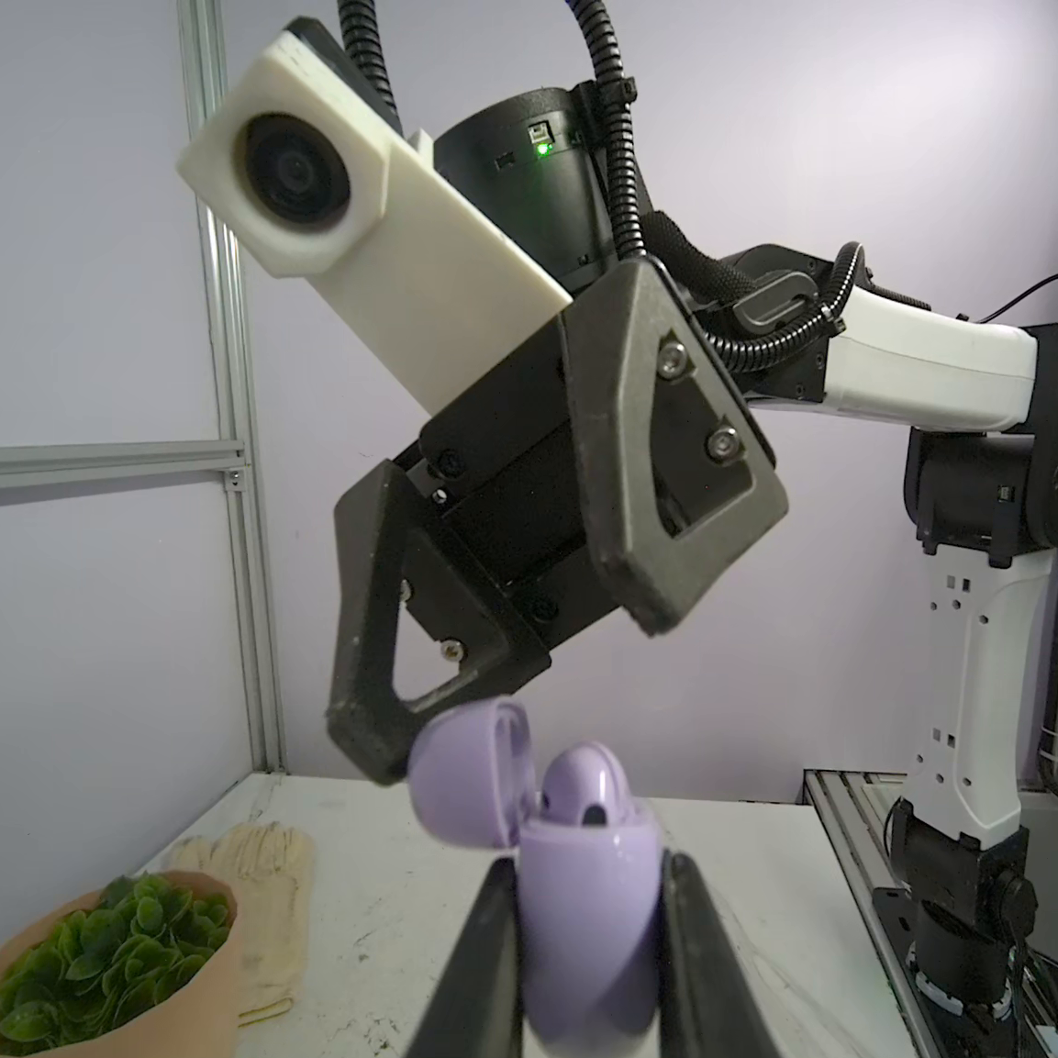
Input: Hey, how wide's the open lid, in mm? A rough figure will do.
Output: 19 millimetres.
Input: Length of the straight line joining the open lid at (465,772) and the lilac charging case at (589,916), in mm? A rough figure will do.
Output: 25 millimetres.
